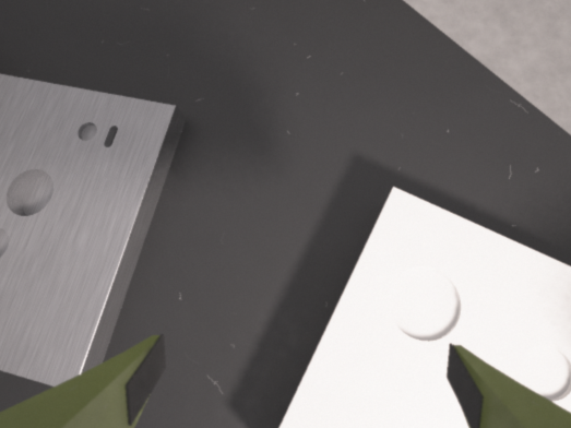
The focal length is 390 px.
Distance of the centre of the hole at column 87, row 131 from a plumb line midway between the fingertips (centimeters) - 22 centimeters
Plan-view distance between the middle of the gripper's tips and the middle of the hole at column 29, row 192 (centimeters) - 23 centimeters
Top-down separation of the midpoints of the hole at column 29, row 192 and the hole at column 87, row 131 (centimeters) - 6 centimeters
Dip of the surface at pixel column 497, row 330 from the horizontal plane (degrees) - 0°
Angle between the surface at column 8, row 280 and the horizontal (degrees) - 0°
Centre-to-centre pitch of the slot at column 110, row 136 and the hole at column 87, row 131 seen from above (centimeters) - 2 centimeters
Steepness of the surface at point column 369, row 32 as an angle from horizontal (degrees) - 0°
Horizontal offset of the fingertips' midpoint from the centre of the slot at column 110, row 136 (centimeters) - 20 centimeters
